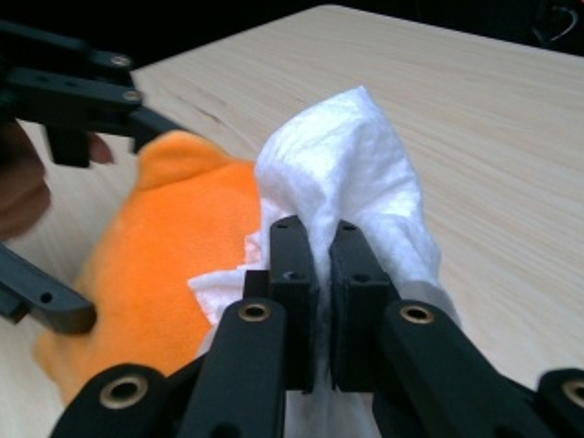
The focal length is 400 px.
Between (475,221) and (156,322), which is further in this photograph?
(475,221)

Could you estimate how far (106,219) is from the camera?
0.29 meters

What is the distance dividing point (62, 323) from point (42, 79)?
0.331 ft

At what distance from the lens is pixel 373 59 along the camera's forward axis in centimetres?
46.8

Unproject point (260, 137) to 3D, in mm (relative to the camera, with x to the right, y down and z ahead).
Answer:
(-29, -73, 356)

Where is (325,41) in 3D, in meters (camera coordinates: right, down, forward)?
(0.044, -0.235, 0.524)

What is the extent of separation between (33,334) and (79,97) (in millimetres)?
145

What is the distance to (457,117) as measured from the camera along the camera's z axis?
358mm

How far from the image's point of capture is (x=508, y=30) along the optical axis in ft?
4.81

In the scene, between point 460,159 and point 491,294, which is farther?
point 460,159

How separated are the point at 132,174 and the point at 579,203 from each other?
33.0 cm

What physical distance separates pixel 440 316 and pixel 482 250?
0.20 metres

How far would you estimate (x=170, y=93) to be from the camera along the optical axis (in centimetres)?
43.9

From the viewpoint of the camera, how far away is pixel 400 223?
0.11 m

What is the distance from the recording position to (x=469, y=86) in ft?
1.31

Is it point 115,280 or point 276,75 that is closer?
point 115,280

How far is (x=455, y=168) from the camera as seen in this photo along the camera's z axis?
304mm
